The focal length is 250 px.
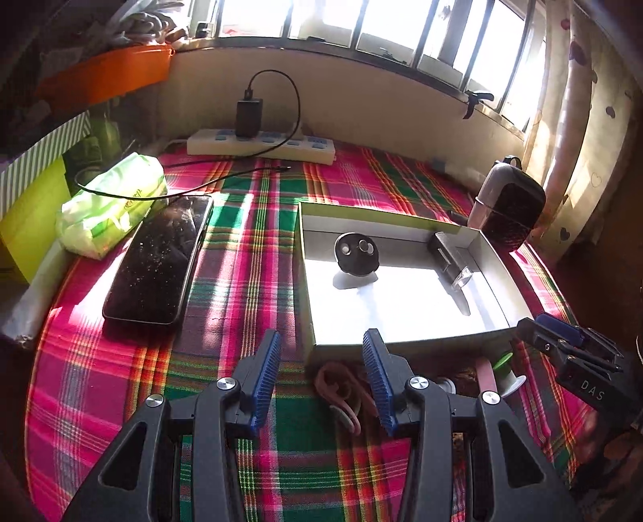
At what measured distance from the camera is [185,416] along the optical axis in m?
0.063

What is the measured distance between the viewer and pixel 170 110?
36.7cm

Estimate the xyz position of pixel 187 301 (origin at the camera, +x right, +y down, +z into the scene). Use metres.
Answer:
(-0.106, 0.023, 0.176)

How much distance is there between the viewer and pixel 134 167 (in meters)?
0.206

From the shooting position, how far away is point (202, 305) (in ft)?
0.580

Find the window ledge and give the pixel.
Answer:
(321, 46)

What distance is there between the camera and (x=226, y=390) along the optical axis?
7.3 centimetres

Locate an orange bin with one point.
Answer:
(108, 74)

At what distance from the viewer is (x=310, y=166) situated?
37.2 centimetres

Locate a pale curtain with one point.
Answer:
[582, 120]

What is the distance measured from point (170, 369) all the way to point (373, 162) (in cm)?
47.7

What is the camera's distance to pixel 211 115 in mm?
402

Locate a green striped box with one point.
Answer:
[33, 173]

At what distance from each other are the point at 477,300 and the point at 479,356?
0.093 metres

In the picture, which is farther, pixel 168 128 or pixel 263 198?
pixel 168 128

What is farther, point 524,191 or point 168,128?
point 168,128

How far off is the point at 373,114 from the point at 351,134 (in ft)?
0.227

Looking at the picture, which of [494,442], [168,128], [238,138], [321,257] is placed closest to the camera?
[494,442]

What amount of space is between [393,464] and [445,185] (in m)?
0.519

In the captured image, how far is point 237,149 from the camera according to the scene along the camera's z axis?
0.353m

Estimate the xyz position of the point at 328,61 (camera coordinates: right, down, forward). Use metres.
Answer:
(0.014, -0.417, 0.355)
